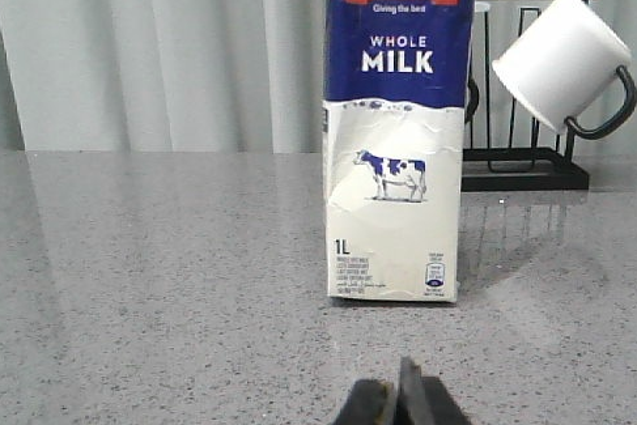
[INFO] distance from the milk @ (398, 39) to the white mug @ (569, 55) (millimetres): 257
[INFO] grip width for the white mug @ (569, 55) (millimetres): 112
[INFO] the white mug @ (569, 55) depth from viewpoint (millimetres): 524
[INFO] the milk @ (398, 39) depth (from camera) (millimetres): 317
